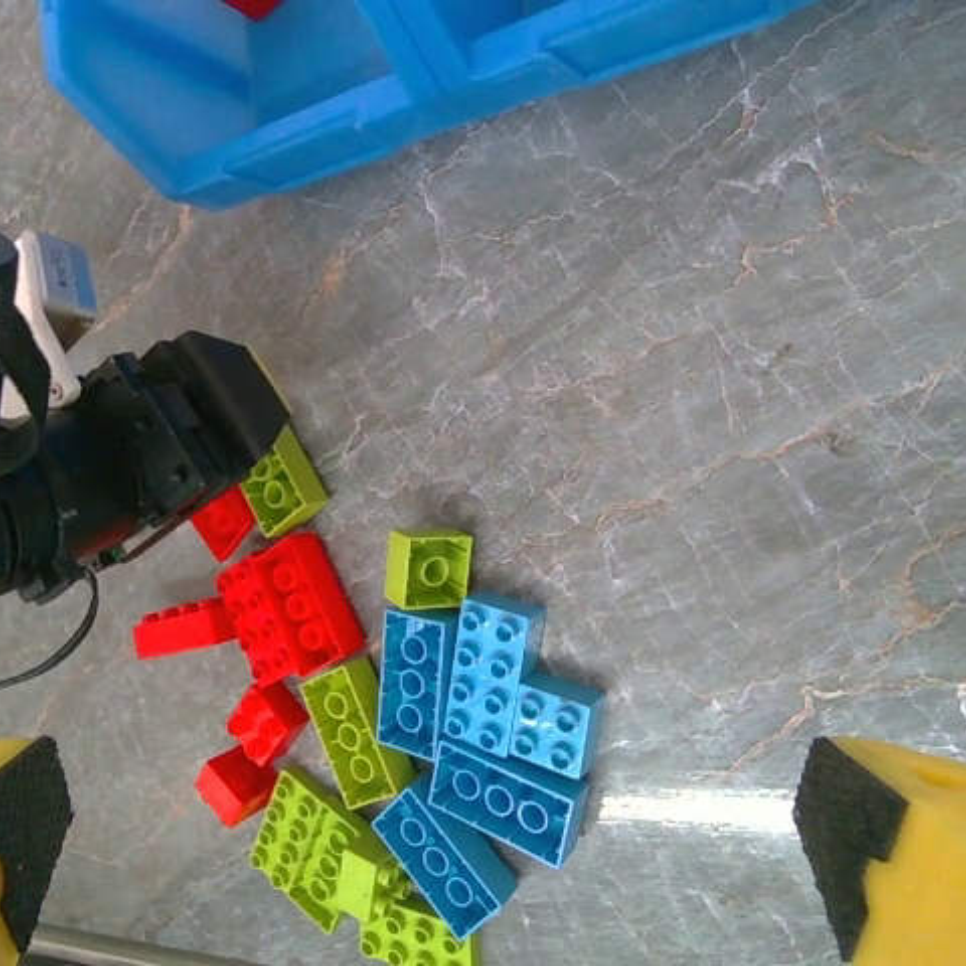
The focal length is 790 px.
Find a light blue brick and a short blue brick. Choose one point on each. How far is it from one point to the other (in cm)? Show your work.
Light blue brick: at (560, 713), depth ≈ 31.4 cm
Short blue brick: at (520, 803), depth ≈ 33.0 cm
Gap in the image plane ≈ 4.6 cm
Depth gap = 33.0 − 31.4 = 1.6 cm
Total distance = √(gap in the image plane² + depth gap²) = √(4.6² + 1.6²) = 4.9 cm
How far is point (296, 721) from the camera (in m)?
0.41
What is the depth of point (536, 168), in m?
0.33
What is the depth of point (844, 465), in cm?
27.6
